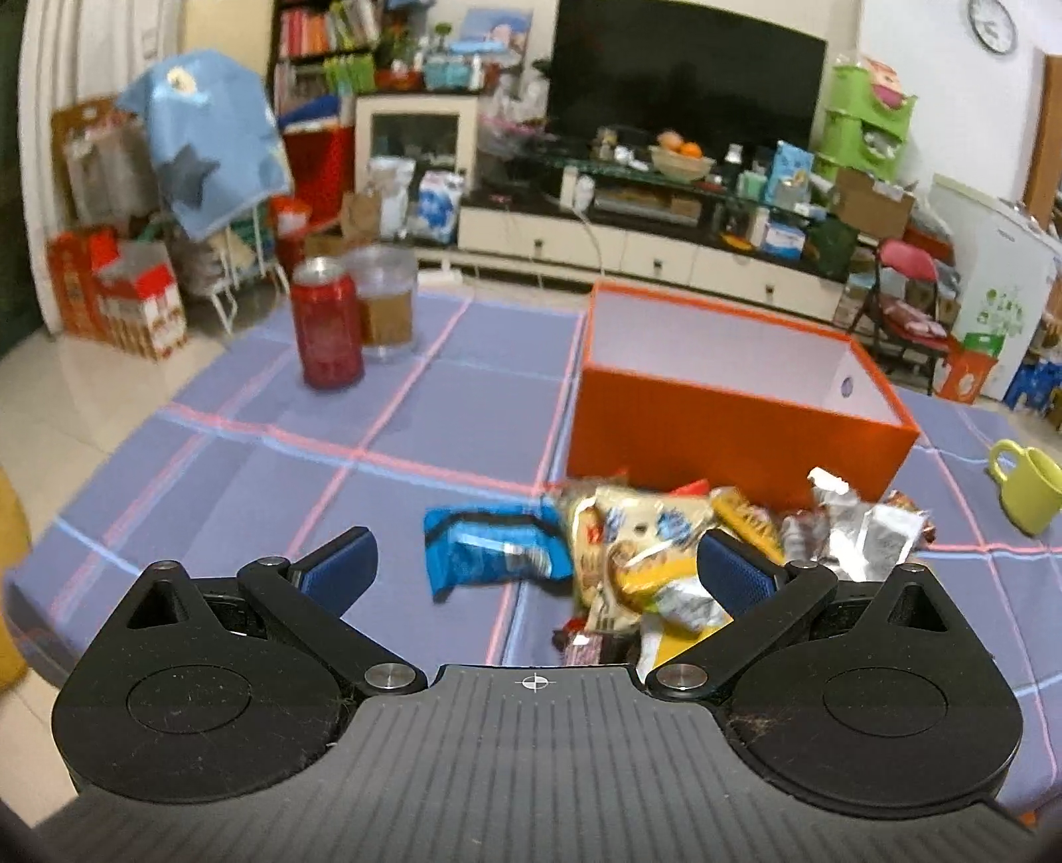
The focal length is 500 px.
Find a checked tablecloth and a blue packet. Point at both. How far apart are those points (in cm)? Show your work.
Checked tablecloth: at (412, 425), depth ≈ 41.7 cm
Blue packet: at (491, 547), depth ≈ 28.8 cm
Gap in the image plane ≈ 10.7 cm
Depth gap = 41.7 − 28.8 = 12.9 cm
Total distance = √(gap in the image plane² + depth gap²) = √(10.7² + 12.9²) = 16.8 cm
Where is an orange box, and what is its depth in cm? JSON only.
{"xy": [730, 425], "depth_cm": 33.2}
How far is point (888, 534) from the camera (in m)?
0.240
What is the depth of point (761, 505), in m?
0.371
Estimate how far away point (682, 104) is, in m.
1.469
